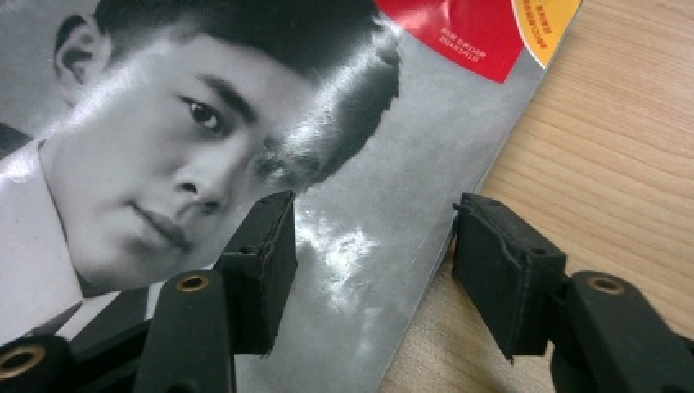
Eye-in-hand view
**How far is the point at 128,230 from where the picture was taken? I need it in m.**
The point at 128,230 sits about 0.098 metres away.

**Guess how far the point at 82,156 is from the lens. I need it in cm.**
It's 11.7 centimetres away.

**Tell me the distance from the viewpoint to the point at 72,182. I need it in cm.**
Roughly 10.9 centimetres.

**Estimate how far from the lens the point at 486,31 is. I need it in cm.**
Somewhere near 14.5 centimetres.

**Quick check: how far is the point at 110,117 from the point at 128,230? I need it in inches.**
2.1 inches

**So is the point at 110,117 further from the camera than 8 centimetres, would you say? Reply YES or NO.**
YES

